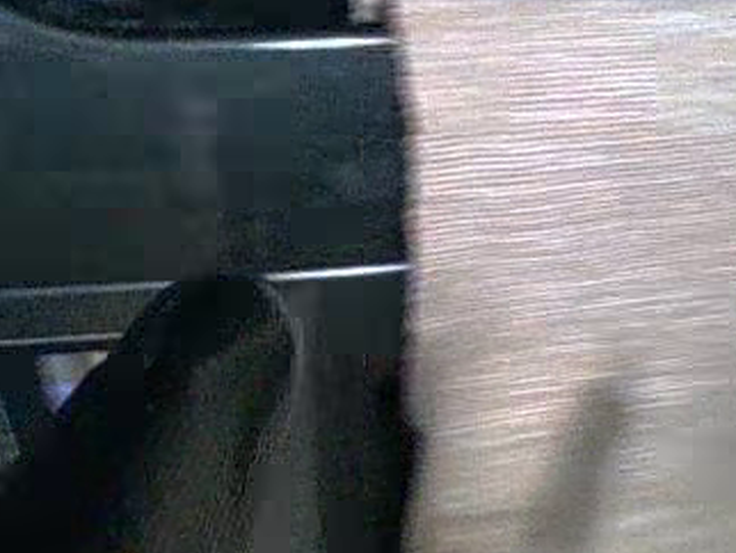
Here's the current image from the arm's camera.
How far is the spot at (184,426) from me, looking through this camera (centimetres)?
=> Estimated at 7.8 centimetres.
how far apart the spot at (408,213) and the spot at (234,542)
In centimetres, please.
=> Roughly 11.2 centimetres in a straight line.
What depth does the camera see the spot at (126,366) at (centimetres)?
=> Maybe 8.4 centimetres.
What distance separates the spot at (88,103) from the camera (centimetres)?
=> Depth: 18.9 centimetres.
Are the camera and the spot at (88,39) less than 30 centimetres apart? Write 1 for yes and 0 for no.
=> 1
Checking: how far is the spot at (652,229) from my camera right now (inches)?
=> Its depth is about 7.7 inches.
